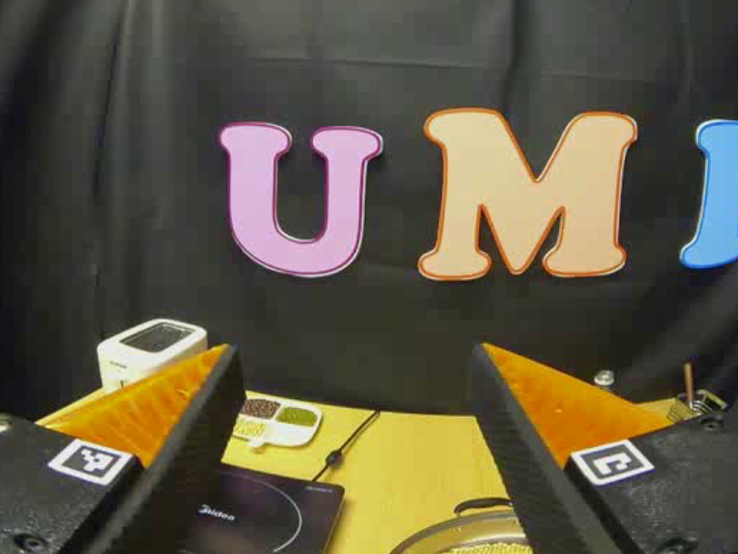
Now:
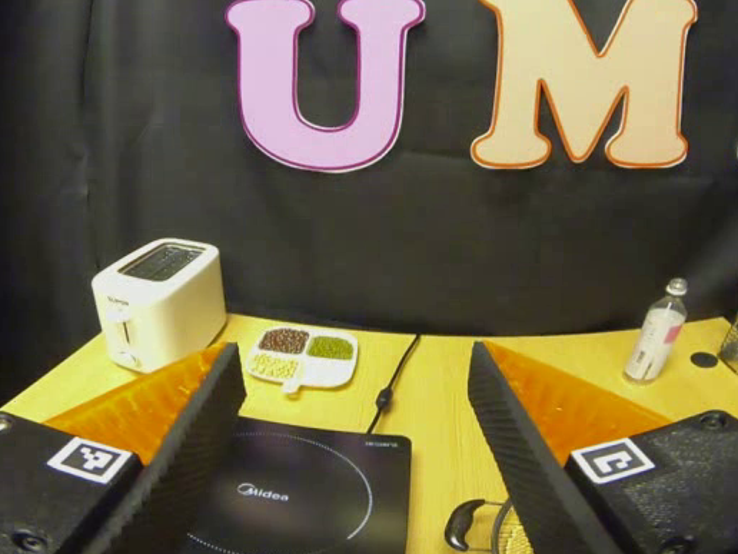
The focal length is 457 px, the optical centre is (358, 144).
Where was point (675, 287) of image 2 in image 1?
[603, 378]
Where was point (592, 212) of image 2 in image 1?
[535, 312]
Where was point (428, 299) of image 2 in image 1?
[385, 383]
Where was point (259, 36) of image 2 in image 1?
[245, 158]
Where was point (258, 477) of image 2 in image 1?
[219, 505]
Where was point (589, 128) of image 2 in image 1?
[527, 244]
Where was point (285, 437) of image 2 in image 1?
[243, 478]
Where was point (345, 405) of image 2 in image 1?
[299, 460]
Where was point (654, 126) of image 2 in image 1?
[591, 240]
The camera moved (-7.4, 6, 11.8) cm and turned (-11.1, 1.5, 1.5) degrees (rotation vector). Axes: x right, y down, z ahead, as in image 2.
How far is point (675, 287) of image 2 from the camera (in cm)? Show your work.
Same point in image 1: (603, 378)
Lens distortion: too large to triangulate
Depth by eye ≈ 48.2 cm
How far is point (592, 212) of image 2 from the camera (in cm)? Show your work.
Same point in image 1: (535, 312)
Lens distortion: too large to triangulate
Depth by eye ≈ 62.9 cm
